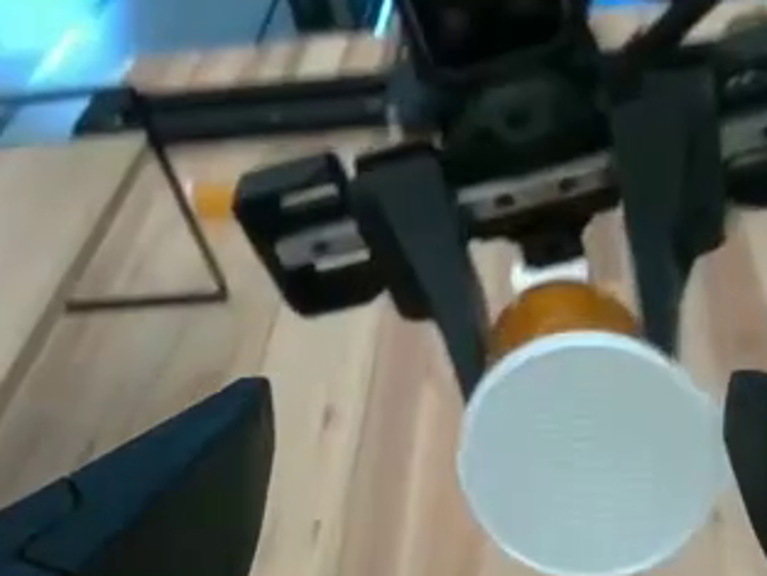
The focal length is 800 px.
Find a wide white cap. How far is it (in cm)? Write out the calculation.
Location: (586, 447)
Endpoints: (502, 358), (673, 550)
Size in the image = √((673 - 502)² + (550 - 358)²) = 257 px
Actual size ≈ 4.6 cm
Distance = focal length · actual size / size in the image = 800 · 4.6 / 257 = 14.3 cm
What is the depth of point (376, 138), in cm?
72.2
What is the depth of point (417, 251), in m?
0.22
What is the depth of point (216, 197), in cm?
67.7
